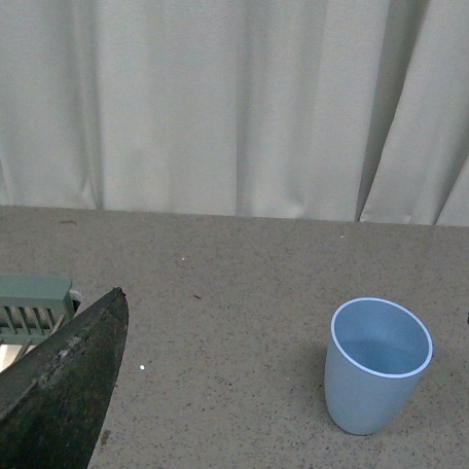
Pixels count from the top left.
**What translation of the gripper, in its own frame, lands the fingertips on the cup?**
right by 100 mm; down by 208 mm; forward by 186 mm

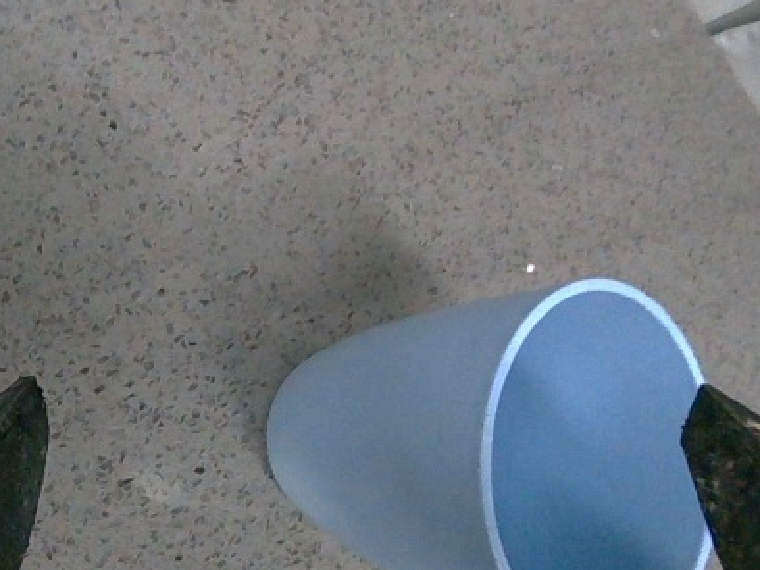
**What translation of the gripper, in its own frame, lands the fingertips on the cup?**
right by 26 mm; down by 31 mm; forward by 27 mm

